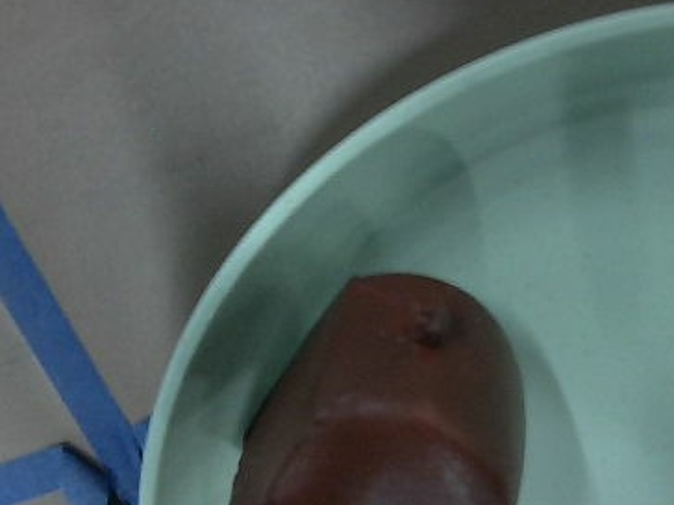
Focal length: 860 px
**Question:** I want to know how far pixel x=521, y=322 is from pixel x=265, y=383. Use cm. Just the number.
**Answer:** 4.8

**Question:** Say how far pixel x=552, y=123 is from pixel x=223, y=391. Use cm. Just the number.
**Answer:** 7.1

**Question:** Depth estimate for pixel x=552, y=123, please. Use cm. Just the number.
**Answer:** 13.7

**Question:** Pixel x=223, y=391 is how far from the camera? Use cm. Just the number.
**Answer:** 14.9

